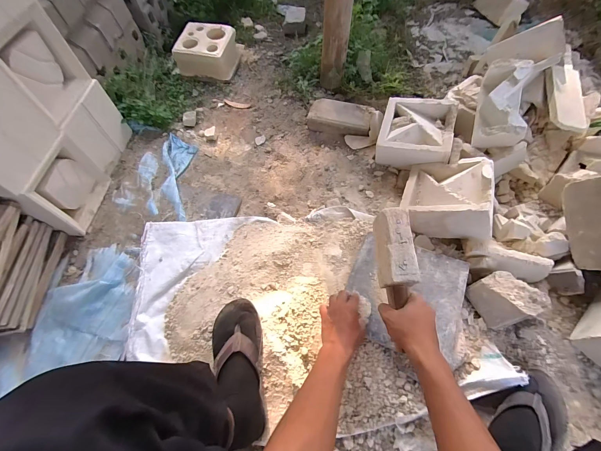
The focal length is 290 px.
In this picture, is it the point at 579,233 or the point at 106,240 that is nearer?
the point at 579,233

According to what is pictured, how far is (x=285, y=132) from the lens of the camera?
1008 millimetres

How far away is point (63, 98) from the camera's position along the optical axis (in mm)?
769

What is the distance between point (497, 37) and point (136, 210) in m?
1.289

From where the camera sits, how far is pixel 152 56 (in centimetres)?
118.7

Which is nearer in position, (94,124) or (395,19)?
(94,124)

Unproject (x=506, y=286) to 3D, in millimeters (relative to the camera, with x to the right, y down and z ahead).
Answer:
(448, 132, 621)

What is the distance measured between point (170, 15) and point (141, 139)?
2.312 feet

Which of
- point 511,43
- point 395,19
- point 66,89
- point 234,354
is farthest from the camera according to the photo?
point 395,19

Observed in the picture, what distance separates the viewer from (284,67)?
120.4cm

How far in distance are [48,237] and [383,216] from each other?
2.796ft

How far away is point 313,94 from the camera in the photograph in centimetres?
107.5

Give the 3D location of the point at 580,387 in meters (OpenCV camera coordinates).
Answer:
(0.580, 0.335, 0.590)

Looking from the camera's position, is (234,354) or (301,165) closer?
(234,354)

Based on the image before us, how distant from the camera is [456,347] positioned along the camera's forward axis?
0.582 meters

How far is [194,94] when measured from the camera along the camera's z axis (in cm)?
114.6

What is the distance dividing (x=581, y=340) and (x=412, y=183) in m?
0.502

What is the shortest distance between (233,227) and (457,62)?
3.623 feet

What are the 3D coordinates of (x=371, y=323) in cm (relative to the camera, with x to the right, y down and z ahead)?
(15.2, 21.0, 60.9)

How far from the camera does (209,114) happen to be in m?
1.096

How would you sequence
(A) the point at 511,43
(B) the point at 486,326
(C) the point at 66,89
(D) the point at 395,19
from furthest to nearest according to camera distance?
1. (D) the point at 395,19
2. (A) the point at 511,43
3. (C) the point at 66,89
4. (B) the point at 486,326

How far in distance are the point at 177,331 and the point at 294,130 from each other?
0.725 meters

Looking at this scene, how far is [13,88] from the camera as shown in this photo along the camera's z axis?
65.3 centimetres
